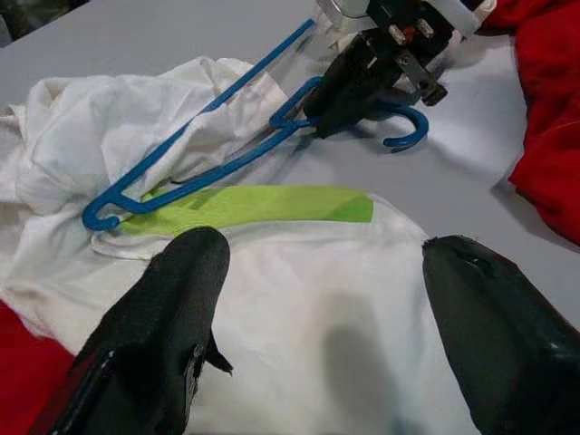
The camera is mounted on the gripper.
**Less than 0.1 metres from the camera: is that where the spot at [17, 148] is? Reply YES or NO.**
NO.

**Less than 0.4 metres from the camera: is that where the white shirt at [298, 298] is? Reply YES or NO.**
YES.

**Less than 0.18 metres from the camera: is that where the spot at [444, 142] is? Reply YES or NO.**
NO.

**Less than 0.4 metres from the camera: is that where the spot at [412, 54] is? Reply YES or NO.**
YES.

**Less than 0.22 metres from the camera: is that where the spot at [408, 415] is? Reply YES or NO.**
YES.

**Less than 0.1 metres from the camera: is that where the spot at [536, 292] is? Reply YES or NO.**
YES.

